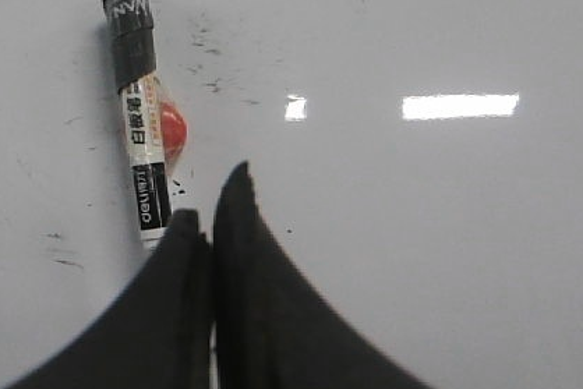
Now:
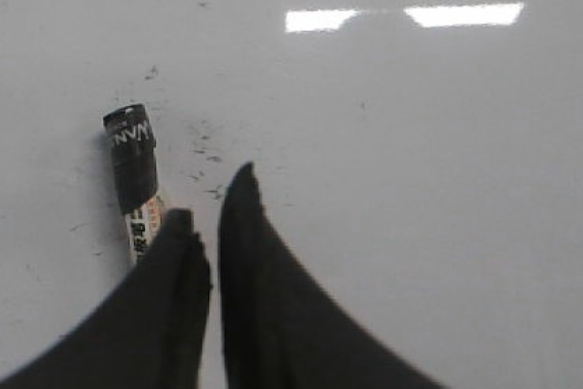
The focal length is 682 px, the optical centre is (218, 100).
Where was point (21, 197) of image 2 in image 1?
[16, 88]
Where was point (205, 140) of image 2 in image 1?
[204, 33]
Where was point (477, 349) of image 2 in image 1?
[488, 255]
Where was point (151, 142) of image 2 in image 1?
[149, 20]
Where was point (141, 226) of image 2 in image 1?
[137, 101]
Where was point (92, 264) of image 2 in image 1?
[86, 159]
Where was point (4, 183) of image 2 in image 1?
[0, 74]
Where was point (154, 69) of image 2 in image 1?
out of view
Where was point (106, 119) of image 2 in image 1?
[105, 0]
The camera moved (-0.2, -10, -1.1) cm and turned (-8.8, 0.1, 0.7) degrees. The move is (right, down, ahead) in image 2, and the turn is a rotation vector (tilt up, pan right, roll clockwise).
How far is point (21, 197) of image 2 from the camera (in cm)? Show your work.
Same point in image 1: (16, 88)
Lens distortion: small
Without the rotation = (16, 88) rotated by (8.8, -0.1, -0.7) degrees = (11, -15)
Parallax in y = -15 - 197 = -212 px
Pixels from centre = -15 - 100 = -115 px
Depth = (focal length * move down - pixels from centre * move ahead) / parallax = (682 * (-10) - (-115) * (-1.1)) / (-212) = (-6820 - 126.5) / (-212) = -6946.5 / (-212) = 32.8 cm
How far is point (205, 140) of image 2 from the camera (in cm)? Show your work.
Same point in image 1: (204, 33)
Lens distortion: small
Without the rotation = (204, 33) rotated by (8.8, -0.1, -0.7) degrees = (201, -75)
Parallax in y = -75 - 140 = -215 px
Pixels from centre = -75 - 100 = -175 px
Depth = (focal length * move down - pixels from centre * move ahead) / parallax = (682 * (-10) - (-175) * (-1.1)) / (-215) = (-6820 - 192.5) / (-215) = -7012.5 / (-215) = 32.6 cm
